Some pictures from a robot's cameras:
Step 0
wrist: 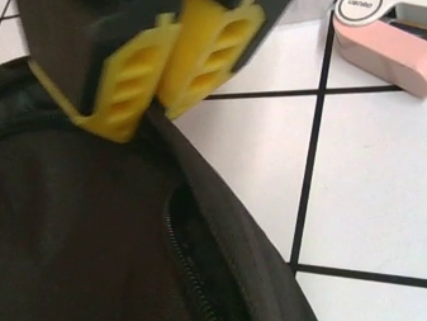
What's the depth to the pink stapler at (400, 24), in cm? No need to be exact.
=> 27cm
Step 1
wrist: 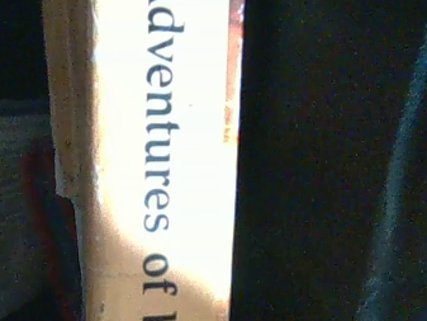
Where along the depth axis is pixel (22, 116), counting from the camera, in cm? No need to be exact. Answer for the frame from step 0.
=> 27cm
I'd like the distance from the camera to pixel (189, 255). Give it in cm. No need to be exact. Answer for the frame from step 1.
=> 6cm
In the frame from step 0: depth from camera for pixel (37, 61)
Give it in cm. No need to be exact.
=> 15cm
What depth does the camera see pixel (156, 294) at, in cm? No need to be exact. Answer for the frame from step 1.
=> 6cm
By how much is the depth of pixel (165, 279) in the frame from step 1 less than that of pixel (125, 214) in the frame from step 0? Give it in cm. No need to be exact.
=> 16cm
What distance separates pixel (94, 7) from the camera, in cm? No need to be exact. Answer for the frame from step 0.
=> 12cm
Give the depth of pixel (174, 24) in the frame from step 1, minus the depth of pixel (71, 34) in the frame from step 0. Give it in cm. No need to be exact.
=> -7cm
